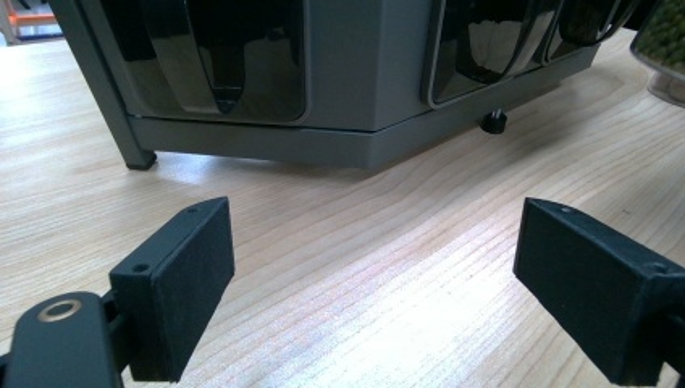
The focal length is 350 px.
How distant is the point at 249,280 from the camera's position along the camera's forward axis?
0.13 metres

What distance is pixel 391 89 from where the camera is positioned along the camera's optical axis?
0.477 feet

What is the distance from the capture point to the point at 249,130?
15.6 cm

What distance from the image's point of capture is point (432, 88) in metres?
0.15

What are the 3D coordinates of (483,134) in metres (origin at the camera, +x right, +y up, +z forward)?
(0.090, 0.038, 0.224)

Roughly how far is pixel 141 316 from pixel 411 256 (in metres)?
0.10

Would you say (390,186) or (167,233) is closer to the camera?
(167,233)

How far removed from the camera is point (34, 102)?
229 mm

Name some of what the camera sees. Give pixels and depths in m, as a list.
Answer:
- tray (348,73): 0.137 m

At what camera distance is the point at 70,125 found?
0.21 metres

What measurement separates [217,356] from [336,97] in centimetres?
10.4

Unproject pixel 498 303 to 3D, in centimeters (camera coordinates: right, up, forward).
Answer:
(5.8, -4.1, 13.1)

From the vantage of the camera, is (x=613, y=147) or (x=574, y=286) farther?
(x=613, y=147)

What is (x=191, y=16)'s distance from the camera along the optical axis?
108 millimetres

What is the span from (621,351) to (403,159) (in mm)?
147

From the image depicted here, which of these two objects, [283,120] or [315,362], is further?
[283,120]

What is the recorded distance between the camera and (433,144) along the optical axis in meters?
0.21

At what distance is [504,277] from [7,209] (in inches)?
8.46
